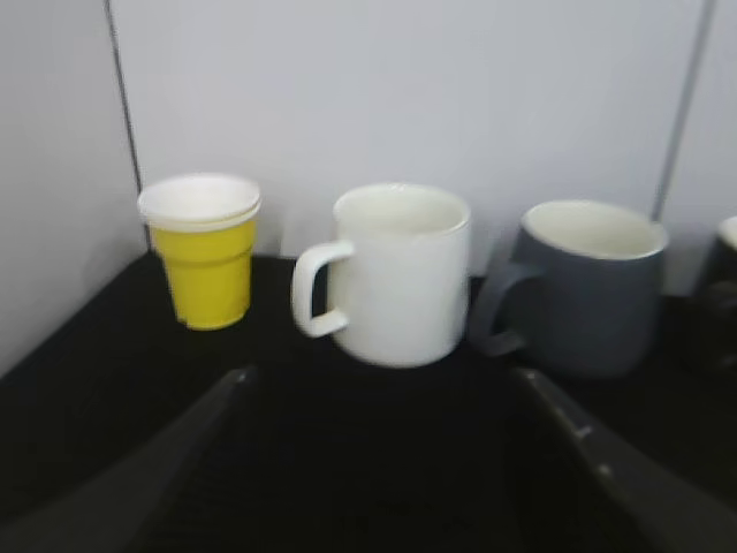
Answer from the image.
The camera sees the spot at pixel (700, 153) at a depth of 40 centimetres.
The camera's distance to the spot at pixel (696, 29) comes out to 36 centimetres.
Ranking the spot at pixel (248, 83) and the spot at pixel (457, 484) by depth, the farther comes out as the spot at pixel (248, 83).
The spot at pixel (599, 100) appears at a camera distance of 39 centimetres.
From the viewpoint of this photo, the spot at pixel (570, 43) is 38 centimetres away.
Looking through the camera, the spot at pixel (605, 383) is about 31 centimetres away.
